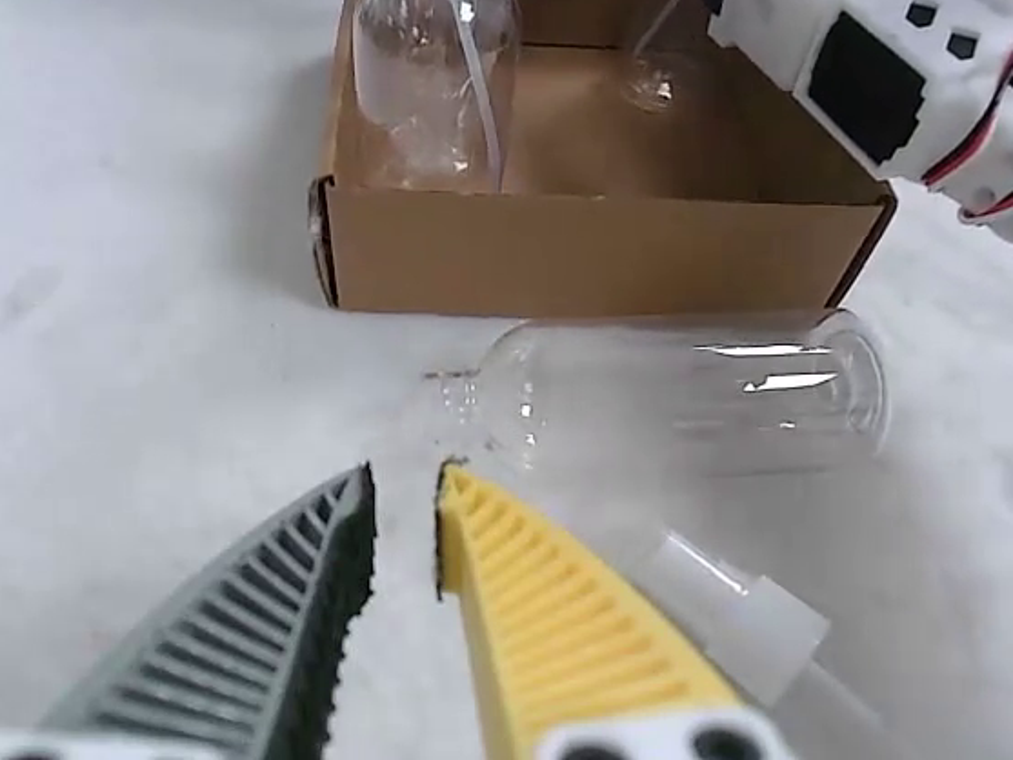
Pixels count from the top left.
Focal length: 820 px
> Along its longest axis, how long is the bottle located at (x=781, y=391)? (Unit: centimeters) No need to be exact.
~12 centimeters
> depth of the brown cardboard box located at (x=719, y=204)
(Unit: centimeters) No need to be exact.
~20 centimeters
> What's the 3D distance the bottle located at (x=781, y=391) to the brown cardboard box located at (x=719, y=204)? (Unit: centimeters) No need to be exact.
~6 centimeters
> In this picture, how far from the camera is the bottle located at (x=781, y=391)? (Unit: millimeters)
~225 millimeters
